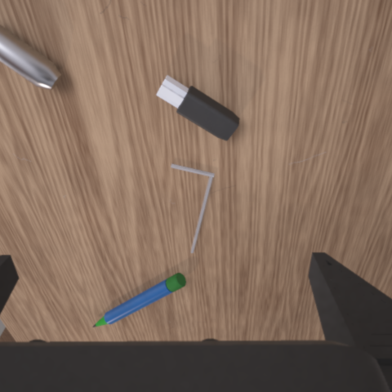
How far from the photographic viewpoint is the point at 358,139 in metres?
0.23

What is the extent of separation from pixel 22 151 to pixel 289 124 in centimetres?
19.2

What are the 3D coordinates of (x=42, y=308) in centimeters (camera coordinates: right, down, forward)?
(-16.9, 12.3, 40.6)

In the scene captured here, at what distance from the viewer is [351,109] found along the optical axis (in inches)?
8.51

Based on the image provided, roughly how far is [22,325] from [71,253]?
16.7cm

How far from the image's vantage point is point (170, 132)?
0.800ft

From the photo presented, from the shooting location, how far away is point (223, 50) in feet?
0.67

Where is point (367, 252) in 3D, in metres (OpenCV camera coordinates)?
(0.138, 0.046, 0.288)

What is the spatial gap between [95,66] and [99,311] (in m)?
0.27

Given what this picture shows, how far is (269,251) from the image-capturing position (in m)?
0.30

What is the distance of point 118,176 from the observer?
10.77 inches

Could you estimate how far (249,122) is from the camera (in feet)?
0.76

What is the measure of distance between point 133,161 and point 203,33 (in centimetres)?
10.3

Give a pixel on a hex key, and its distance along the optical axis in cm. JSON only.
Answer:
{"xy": [205, 198], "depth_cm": 27.2}

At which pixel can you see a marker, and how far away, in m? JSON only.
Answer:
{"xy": [143, 299], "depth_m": 0.348}

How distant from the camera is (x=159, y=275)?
0.34 m

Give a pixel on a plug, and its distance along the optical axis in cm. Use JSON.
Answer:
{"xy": [199, 109], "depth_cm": 21.5}
